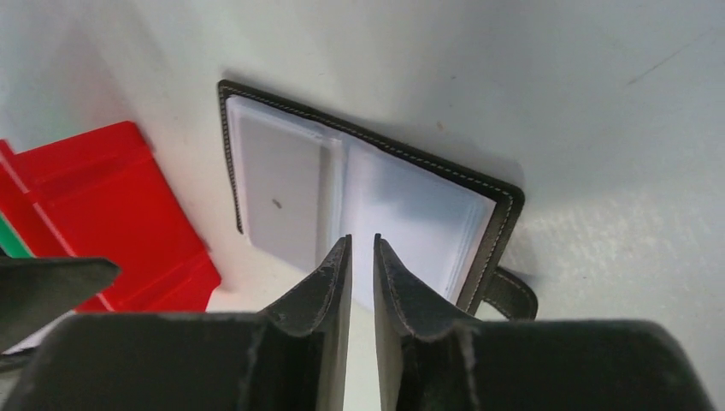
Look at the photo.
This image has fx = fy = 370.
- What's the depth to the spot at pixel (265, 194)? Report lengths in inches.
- about 8.0 inches
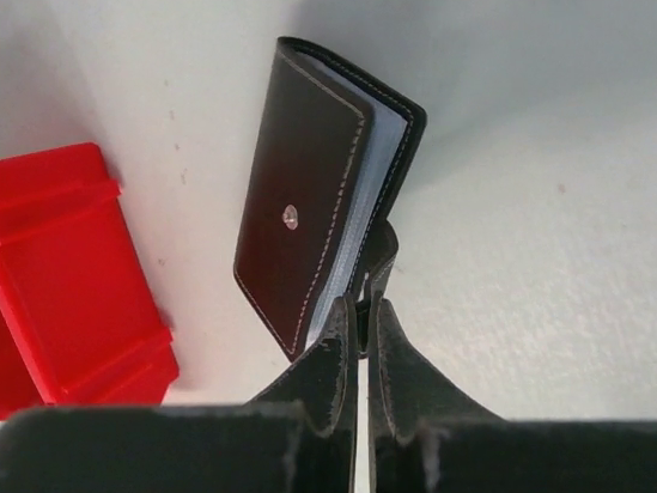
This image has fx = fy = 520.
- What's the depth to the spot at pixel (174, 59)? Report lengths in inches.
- about 9.6 inches
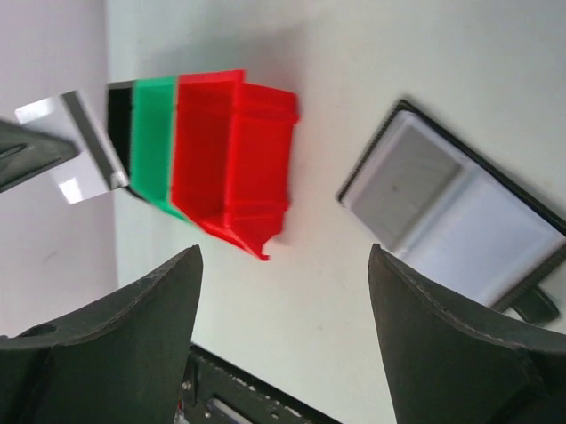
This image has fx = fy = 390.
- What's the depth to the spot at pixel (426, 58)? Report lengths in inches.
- about 11.2 inches
